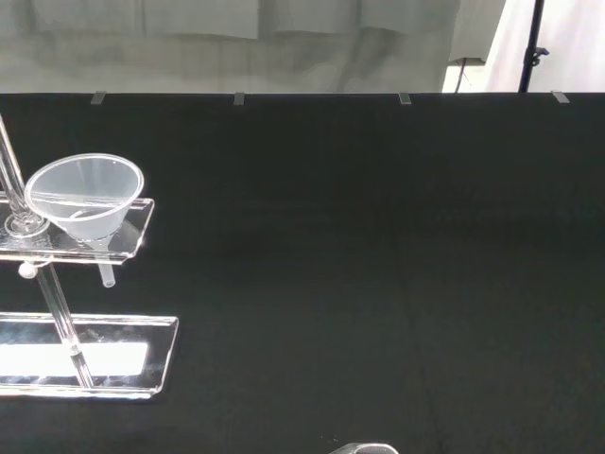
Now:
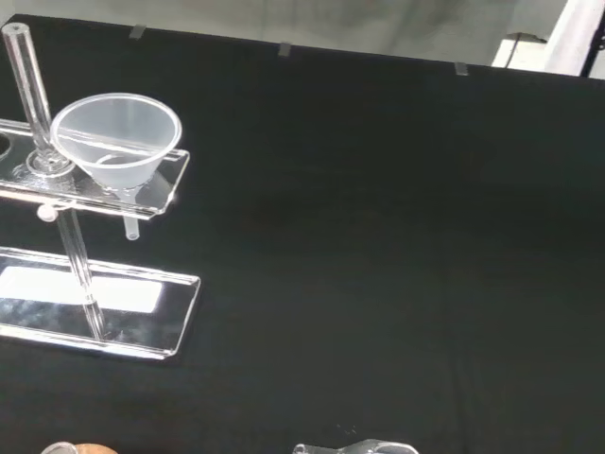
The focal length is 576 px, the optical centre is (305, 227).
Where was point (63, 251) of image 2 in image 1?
[46, 307]
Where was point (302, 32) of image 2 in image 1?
[256, 81]
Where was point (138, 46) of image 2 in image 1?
[101, 111]
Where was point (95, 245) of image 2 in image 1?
[76, 299]
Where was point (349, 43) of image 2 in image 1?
[301, 86]
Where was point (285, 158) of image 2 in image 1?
[250, 198]
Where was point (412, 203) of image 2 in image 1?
[371, 226]
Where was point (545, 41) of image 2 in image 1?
[485, 63]
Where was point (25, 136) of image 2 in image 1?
[2, 203]
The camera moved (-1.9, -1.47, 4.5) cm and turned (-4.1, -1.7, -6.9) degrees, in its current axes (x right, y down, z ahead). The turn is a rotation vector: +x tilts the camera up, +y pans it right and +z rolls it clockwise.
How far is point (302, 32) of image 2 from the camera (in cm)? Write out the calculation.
In image 1: (256, 81)
Lens distortion: small
With the camera's turn undone = (256, 81) rotated by (4.1, 1.7, 6.9) degrees = (293, 33)
Parallax in x = 293 - 302 = -9 px, too small to triangulate
Depth by eye: about 122.3 cm
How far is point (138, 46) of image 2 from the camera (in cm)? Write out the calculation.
In image 1: (101, 111)
Lens distortion: small
With the camera's turn undone = (101, 111) rotated by (4.1, 1.7, 6.9) degrees = (134, 46)
Parallax in x = 134 - 138 = -4 px, too small to triangulate
Depth by eye: about 92.8 cm
